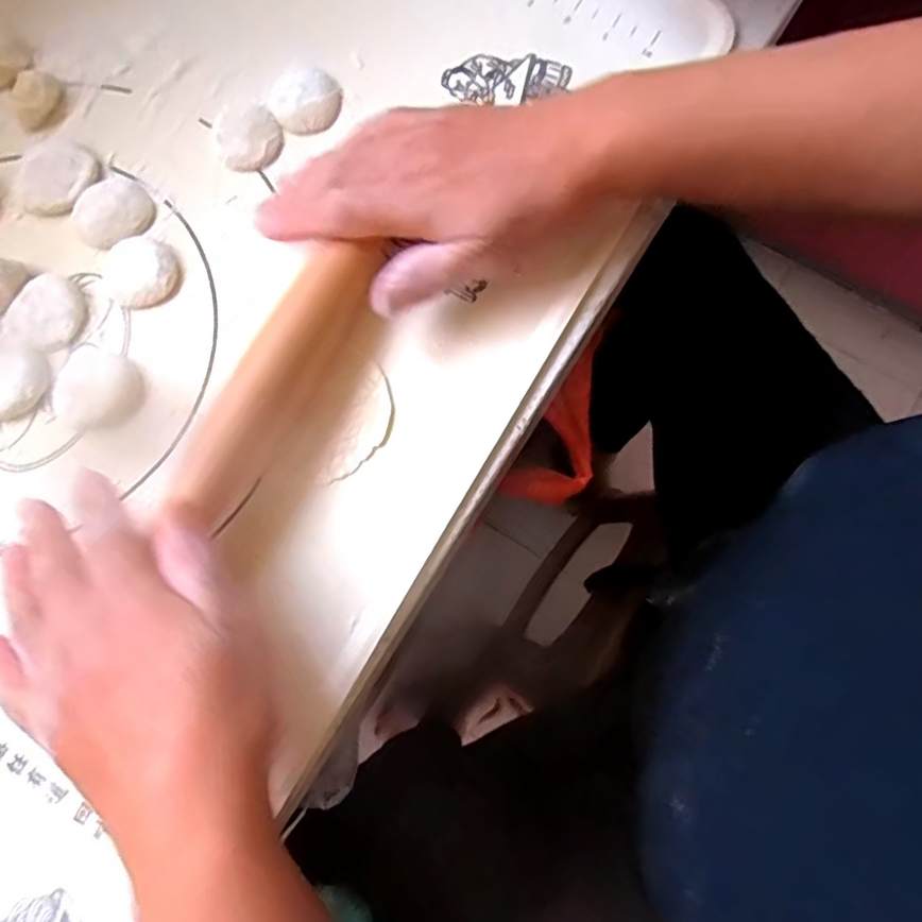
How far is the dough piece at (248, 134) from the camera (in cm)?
33.0
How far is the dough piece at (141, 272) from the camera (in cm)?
31.5
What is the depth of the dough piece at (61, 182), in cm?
32.9
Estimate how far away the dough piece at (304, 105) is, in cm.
33.4
